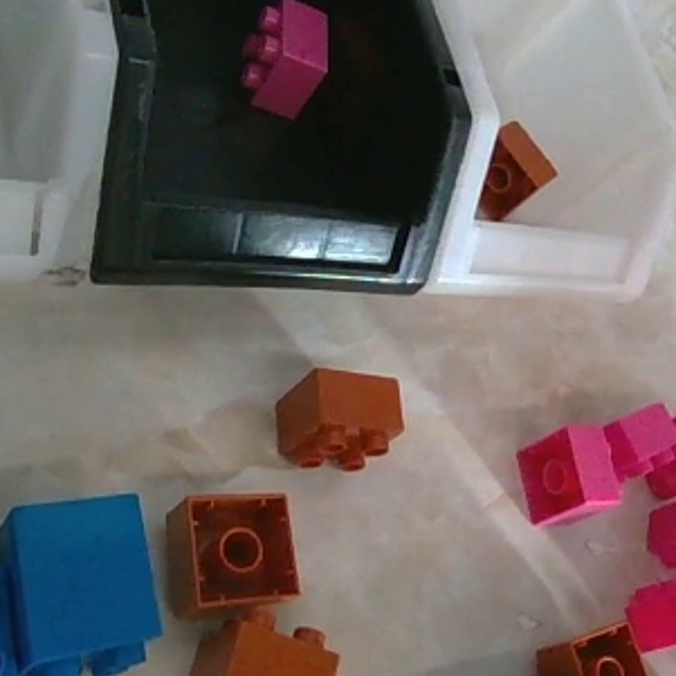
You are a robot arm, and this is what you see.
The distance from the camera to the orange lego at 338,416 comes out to 280 mm.
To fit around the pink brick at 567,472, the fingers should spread 37 mm.
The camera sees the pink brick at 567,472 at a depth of 335 mm.
